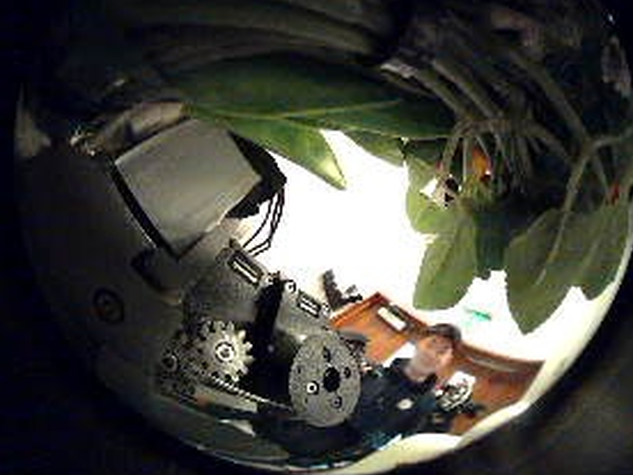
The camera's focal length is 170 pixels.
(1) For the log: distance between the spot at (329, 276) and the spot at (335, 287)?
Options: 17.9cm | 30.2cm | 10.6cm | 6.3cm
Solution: 10.6cm
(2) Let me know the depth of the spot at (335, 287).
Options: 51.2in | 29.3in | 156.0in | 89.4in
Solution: 51.2in
